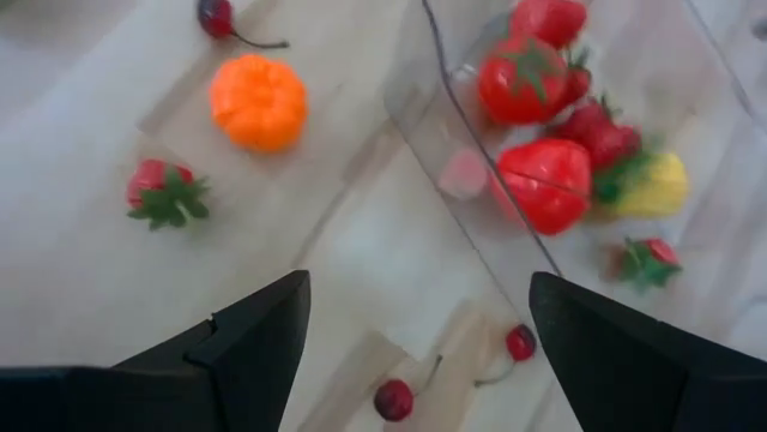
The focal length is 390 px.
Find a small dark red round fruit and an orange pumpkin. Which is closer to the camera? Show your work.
Small dark red round fruit: pixel (520, 337), depth ≈ 25.0 cm
Orange pumpkin: pixel (259, 109), depth ≈ 20.2 cm
Comparison: 20.2 < 25.0
Answer: orange pumpkin
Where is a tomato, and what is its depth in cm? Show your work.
Pixel: (523, 72)
Edges: (478, 80), (566, 80)
Size in pixels = 566 − 478 = 88 px
Physical size ≈ 5.2 cm
Distance from the camera = focal length × physical size / size in pixels = 390 × 5.2 / 88 = 23.0 cm
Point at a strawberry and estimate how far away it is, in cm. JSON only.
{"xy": [163, 193], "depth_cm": 19.4}
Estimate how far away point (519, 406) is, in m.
0.26
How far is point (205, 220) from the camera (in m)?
0.22
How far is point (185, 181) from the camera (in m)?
0.20
